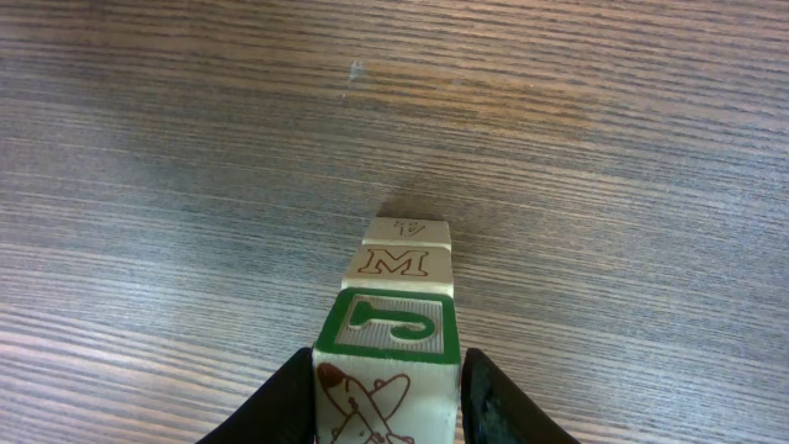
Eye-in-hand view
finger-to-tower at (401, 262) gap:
0.031 m.
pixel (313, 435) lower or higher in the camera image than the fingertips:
Lower.
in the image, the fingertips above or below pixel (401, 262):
Below.
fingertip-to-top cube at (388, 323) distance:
0.014 m.
